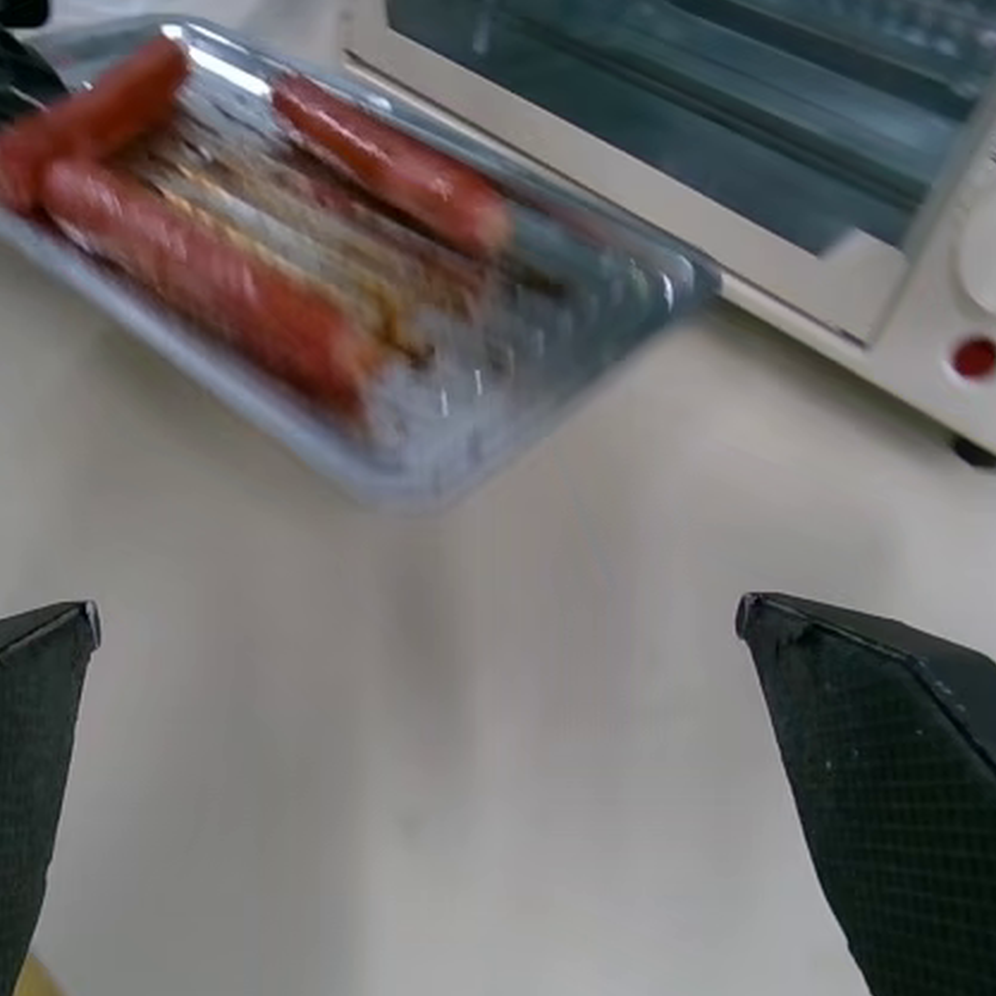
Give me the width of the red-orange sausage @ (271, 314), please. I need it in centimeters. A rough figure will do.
I'd say 2 cm.
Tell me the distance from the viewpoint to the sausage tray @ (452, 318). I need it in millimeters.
Close to 242 mm.
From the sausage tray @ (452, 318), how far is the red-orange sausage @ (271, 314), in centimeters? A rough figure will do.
approx 5 cm
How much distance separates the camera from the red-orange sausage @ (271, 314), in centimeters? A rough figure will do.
It's 22 cm away.
